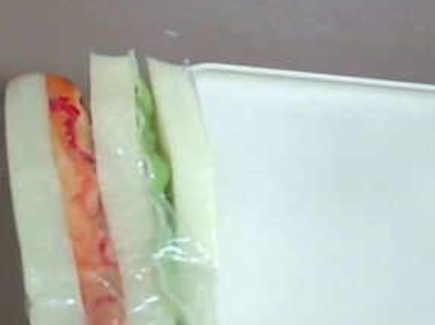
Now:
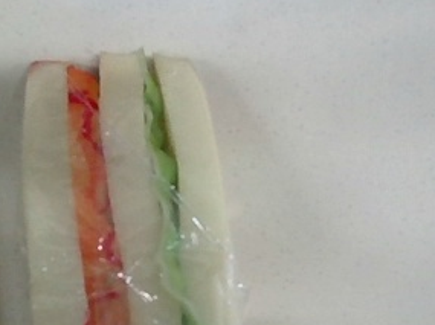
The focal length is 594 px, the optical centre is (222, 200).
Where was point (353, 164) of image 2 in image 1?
[347, 214]
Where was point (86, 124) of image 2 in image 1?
moved
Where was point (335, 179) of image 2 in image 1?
[337, 221]
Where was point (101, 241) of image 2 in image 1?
moved
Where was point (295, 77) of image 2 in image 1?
[325, 170]
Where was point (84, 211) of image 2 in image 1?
moved
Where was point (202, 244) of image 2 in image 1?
moved
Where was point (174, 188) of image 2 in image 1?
moved
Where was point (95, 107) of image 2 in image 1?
moved
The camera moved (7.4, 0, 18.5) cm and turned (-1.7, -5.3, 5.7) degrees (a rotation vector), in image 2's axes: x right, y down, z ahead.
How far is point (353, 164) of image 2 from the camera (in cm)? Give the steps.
Match in image 1: (347, 214)
Lens distortion: small
Without the rotation = (347, 214) rotated by (1.7, 5.3, -5.7) degrees = (406, 181)
Disparity in x = 406 − 353 = 53 px
Pixels from centre = 406 − 222 = 184 px
Depth = (focal length × move right − pixels from centre × move ahead) / disparity = (594 × 7.4 − 184 × 18.5) / 53 = (4395.6 − 3404) / 53 = 991.6 / 53 = 18.7 cm
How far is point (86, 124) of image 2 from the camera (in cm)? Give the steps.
Match in image 1: it moved, so can't triangulate
Estimated depth ≈ 14.7 cm
